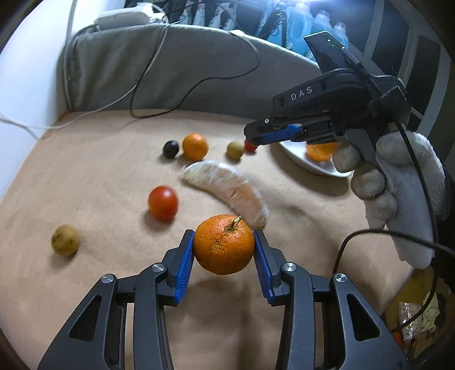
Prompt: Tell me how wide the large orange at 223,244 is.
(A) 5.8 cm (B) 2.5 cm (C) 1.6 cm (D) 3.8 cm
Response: D

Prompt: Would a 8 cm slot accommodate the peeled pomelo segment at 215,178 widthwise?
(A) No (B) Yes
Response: B

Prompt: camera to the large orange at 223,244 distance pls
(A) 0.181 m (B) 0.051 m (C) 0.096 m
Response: C

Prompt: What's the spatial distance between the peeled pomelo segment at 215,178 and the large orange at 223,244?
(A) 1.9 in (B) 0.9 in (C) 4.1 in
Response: C

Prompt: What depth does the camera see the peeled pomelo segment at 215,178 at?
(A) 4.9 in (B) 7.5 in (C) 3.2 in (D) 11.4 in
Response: B

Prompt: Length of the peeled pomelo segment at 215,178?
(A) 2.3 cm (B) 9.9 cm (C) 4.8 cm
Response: B

